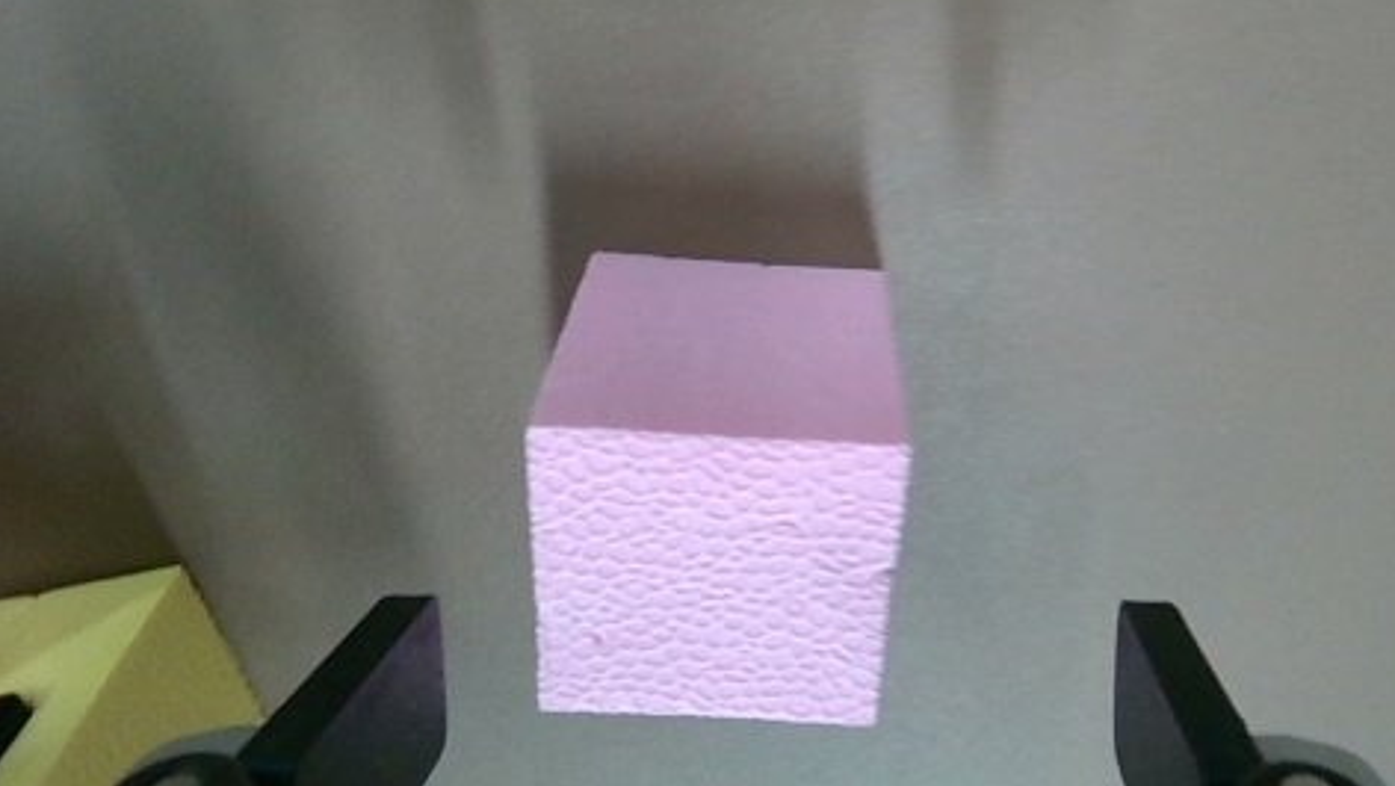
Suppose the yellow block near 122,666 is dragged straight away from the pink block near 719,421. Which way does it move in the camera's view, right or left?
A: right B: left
B
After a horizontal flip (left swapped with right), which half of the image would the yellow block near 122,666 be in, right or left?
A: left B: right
B
